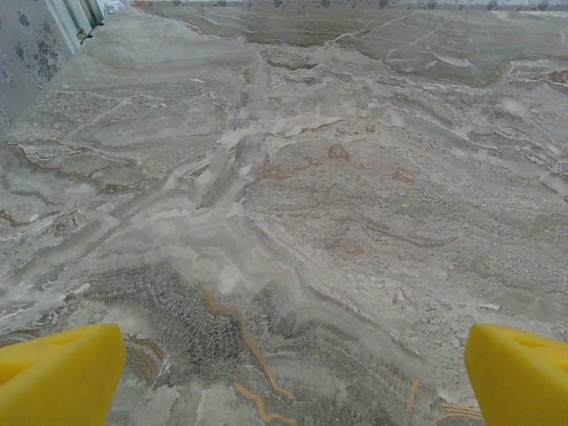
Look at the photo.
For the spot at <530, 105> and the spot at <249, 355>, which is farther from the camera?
That's the spot at <530, 105>.

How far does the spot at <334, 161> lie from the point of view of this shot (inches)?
Approximately 8.6 in.

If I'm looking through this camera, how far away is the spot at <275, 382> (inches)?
It's roughly 5.6 in from the lens.

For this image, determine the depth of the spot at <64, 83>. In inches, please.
The camera is 11.0 in from the spot at <64, 83>.

